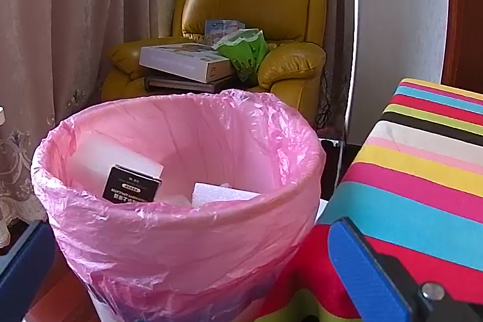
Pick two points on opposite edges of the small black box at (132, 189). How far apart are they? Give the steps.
Actual span ≈ 4.1 cm
Endpoints: (106, 180), (154, 197)
Span in pixels = √((154 − 106)² + (197 − 180)²) = 51 px
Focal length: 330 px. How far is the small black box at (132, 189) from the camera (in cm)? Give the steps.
Depth = focal length × actual span ÷ span in pixels = 330 × 4.1 ÷ 51 = 26.5 cm
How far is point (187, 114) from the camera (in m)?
0.39
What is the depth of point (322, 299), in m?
0.18
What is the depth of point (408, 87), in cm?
53.7
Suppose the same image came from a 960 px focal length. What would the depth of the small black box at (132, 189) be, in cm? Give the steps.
Depth = focal length × actual span ÷ span in pixels = 960 × 4.1 ÷ 51 = 77.2 cm
